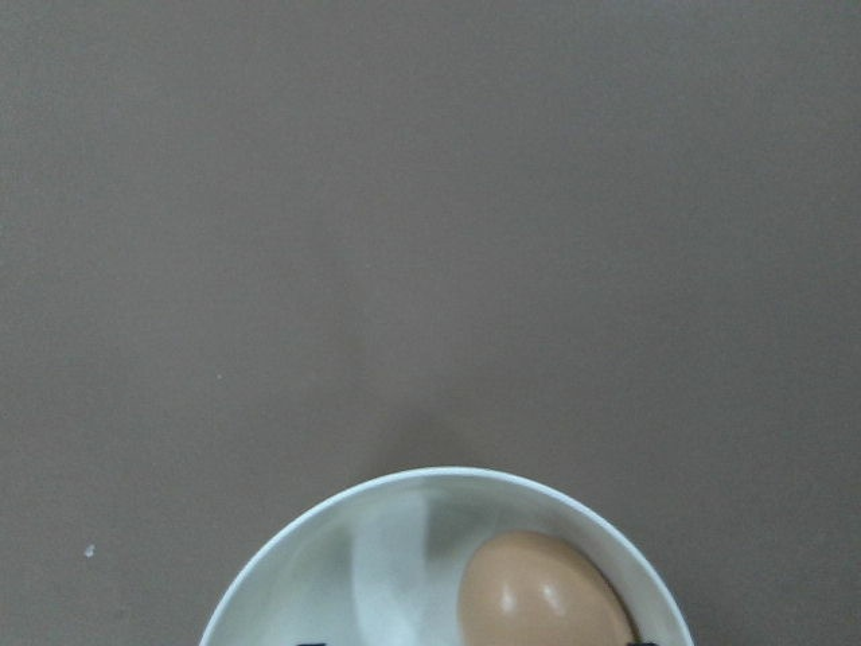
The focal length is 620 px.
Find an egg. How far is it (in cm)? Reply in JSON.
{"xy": [530, 591], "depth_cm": 15.9}
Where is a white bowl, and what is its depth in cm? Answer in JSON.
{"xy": [363, 572], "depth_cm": 18.4}
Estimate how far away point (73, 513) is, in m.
0.192
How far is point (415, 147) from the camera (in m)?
0.209
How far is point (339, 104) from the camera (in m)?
0.209
